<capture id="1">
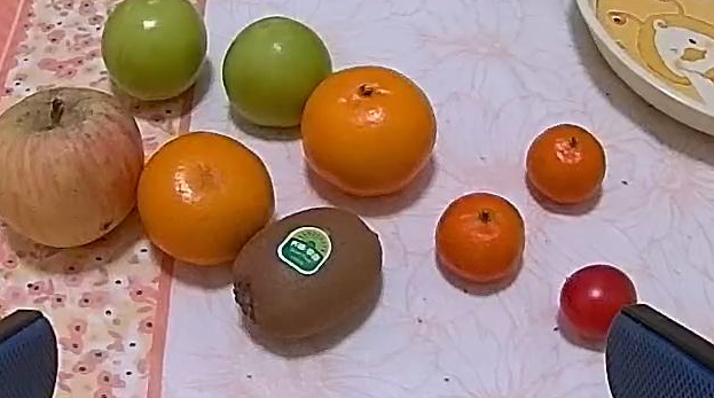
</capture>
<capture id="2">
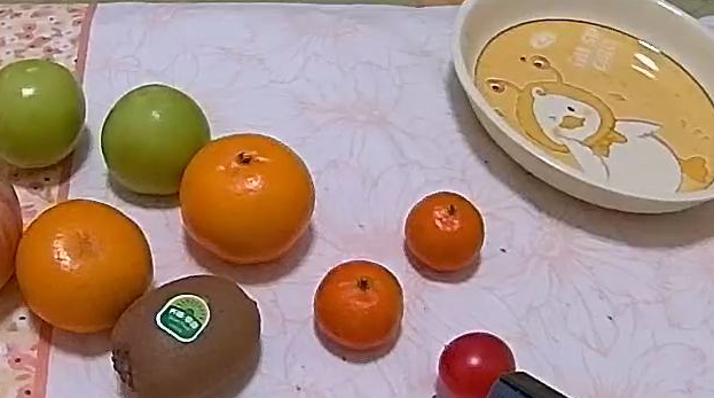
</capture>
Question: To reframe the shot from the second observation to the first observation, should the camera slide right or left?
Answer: left

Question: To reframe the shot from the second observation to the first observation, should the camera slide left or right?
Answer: left

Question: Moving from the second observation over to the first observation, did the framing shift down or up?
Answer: down

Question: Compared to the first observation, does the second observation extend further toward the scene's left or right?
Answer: right

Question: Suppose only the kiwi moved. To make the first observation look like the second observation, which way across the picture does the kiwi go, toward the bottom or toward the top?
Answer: toward the bottom

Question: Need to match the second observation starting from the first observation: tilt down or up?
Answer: up

